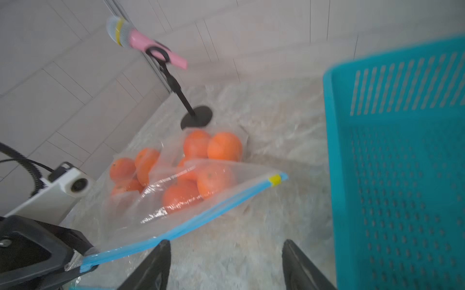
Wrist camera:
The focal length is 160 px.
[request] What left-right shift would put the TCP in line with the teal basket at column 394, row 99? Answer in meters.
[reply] Right 0.300 m.
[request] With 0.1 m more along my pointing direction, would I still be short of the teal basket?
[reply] Yes.
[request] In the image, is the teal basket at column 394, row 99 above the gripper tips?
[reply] Yes.
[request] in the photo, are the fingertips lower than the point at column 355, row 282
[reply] No.
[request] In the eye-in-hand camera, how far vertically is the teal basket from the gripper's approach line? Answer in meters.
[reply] Up 0.034 m.
